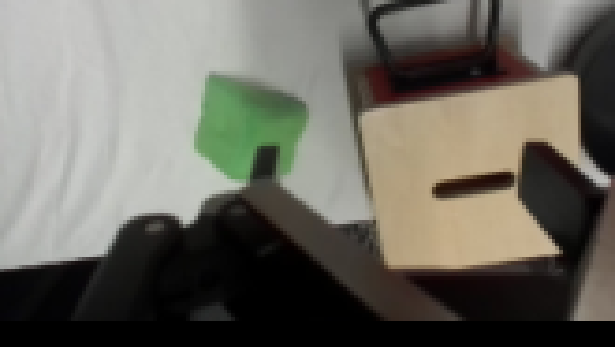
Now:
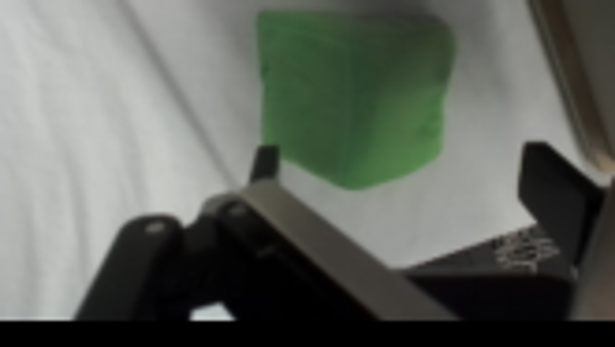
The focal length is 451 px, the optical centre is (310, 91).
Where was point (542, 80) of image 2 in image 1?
[351, 147]
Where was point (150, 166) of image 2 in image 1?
[123, 140]
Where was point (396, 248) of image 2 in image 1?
hidden
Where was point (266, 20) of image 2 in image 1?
[212, 80]
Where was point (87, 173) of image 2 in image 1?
[83, 136]
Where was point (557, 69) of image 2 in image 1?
[359, 143]
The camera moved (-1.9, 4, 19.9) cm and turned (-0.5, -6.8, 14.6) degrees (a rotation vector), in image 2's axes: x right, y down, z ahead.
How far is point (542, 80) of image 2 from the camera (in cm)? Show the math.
In image 1: (351, 147)
Lens distortion: small
With the camera's turn undone = (351, 147) rotated by (0.5, 6.8, -14.6) degrees = (418, 125)
Disparity in x = 418 − 542 = -124 px
Pixels from centre = 418 − 310 = 108 px
Depth = (focal length × move right − pixels from centre × move ahead) / disparity = (451 × (-1.9) − 108 × 19.9) / (-124) = (-856.9 − 2149.2) / (-124) = -3006.1 / (-124) = 24.2 cm
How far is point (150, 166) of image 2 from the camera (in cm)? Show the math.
In image 1: (123, 140)
Lens distortion: small
With the camera's turn undone = (123, 140) rotated by (0.5, 6.8, -14.6) degrees = (200, 171)
Disparity in x = 200 − 150 = 50 px
Pixels from centre = 200 − 310 = -110 px
Depth = (focal length × move right − pixels from centre × move ahead) / disparity = (451 × (-1.9) − (-110) × 19.9) / 50 = (-856.9 − (-2189)) / 50 = 1332.1 / 50 = 26.6 cm
